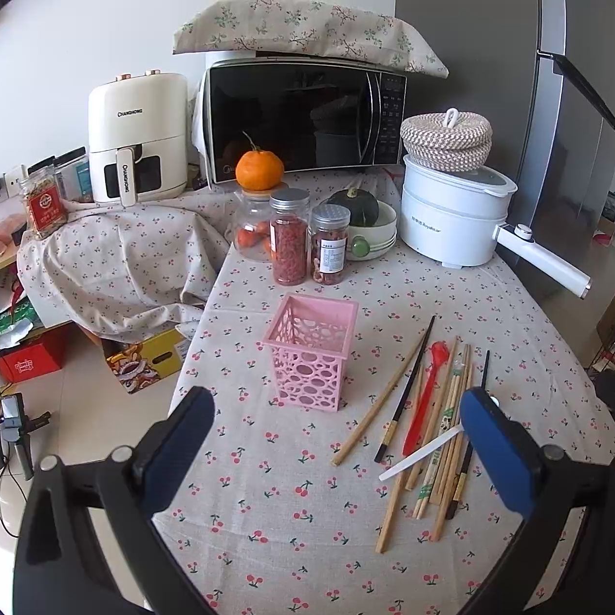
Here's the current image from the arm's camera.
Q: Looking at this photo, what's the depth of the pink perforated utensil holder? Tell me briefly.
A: Somewhere near 338mm.
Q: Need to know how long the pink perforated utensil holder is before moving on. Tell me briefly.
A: Maybe 119mm.
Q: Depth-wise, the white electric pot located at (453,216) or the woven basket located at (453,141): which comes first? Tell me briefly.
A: I'd say the woven basket.
